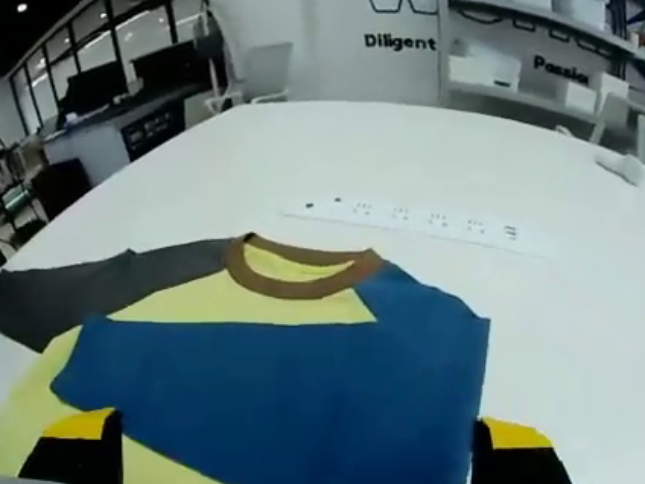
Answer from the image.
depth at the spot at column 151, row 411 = 6 in
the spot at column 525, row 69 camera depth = 70 in
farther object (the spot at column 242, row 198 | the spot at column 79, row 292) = the spot at column 242, row 198
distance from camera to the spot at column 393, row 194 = 15 in
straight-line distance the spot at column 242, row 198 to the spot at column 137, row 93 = 120 in
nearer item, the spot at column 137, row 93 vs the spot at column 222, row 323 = the spot at column 222, row 323
